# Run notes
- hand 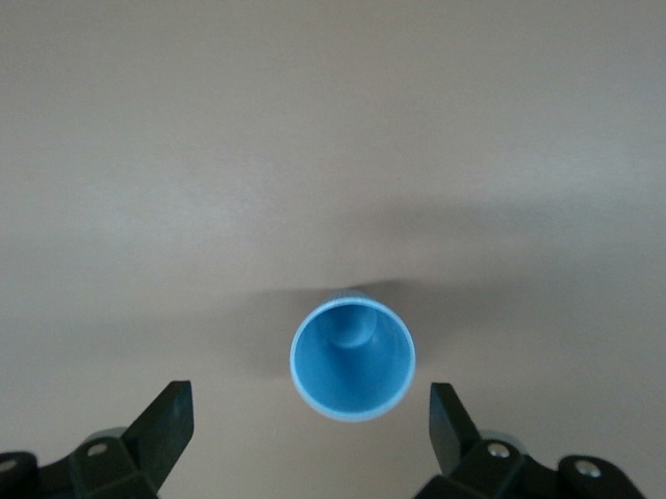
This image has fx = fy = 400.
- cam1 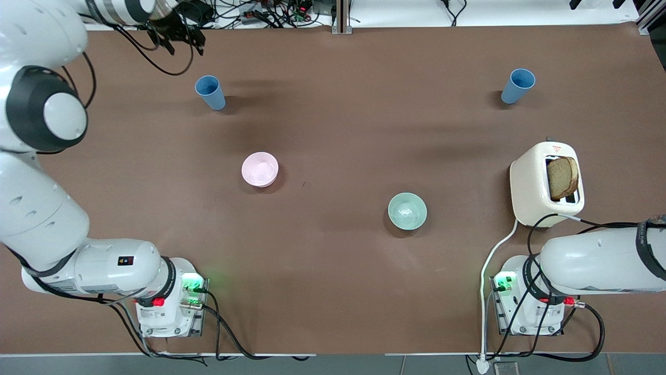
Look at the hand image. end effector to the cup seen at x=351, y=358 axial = 185 mm
